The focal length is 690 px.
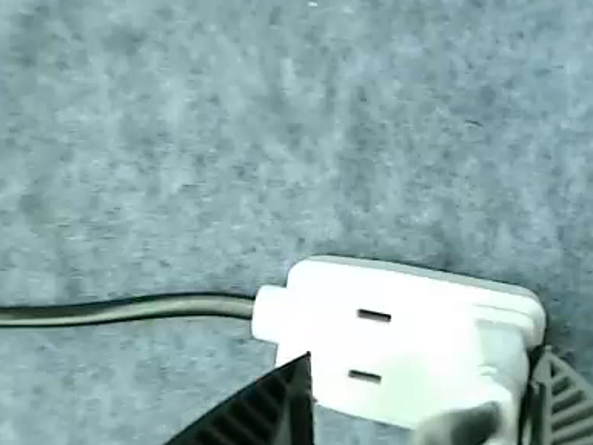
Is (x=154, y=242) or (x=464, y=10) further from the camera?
(x=154, y=242)

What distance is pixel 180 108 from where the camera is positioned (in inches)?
5.82

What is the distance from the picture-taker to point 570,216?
0.446 ft

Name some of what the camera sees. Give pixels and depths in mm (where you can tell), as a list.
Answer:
- black cord (48, 311)
- white outlet socket (401, 339): 135 mm
- grey tabletop (555, 93): 131 mm

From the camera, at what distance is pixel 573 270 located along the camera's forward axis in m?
0.138

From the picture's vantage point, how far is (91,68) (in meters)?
0.150

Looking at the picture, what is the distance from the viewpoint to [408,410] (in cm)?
13.5

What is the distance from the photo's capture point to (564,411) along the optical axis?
10.7 centimetres

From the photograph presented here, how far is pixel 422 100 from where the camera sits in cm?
13.7

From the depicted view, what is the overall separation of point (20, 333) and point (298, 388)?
83mm

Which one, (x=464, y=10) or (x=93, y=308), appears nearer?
(x=464, y=10)

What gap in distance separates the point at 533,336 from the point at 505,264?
0.054 ft

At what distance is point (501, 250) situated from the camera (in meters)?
0.141

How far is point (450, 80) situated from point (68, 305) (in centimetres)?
10.0

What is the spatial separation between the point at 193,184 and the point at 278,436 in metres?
0.063

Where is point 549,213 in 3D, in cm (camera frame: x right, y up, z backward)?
(5.1, 0.2, -13.7)

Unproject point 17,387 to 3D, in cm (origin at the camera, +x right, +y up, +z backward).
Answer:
(-6.8, -4.1, -17.5)
